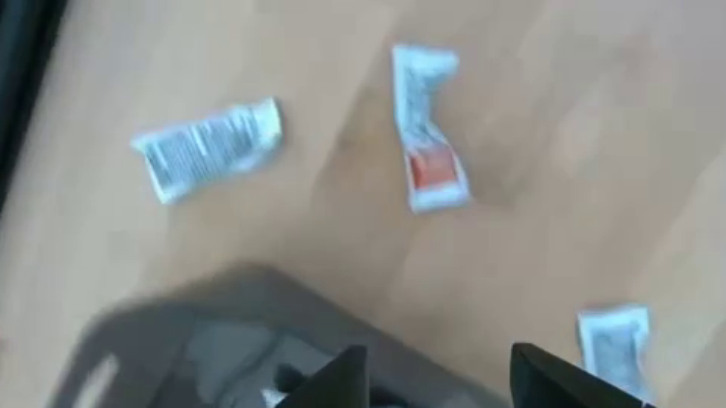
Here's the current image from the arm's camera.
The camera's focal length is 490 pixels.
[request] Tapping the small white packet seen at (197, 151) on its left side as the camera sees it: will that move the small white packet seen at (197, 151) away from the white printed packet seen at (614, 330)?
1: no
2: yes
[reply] 1: no
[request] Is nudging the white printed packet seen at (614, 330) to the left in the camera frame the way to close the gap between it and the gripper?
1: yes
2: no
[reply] 1: yes
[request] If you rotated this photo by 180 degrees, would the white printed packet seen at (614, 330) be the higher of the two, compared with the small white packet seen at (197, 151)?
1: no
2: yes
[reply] 2: yes
